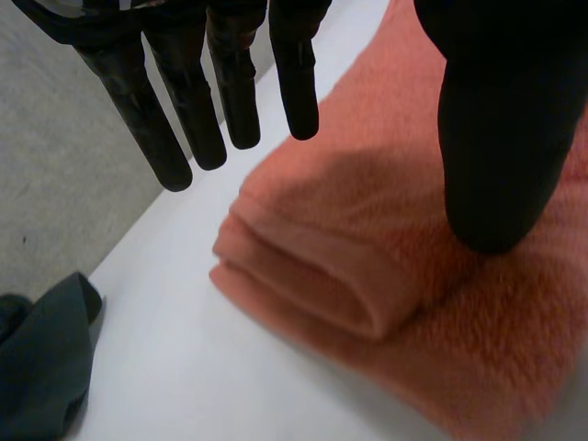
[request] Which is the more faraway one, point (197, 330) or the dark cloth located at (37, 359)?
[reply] the dark cloth located at (37, 359)
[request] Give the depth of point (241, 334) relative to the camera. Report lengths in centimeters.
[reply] 20.1 cm
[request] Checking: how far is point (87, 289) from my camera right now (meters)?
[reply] 0.368 m
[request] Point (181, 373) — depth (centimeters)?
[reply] 21.1 cm
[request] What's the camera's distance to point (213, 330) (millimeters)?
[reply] 219 mm
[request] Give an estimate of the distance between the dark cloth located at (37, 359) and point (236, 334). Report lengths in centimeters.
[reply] 19.9 cm
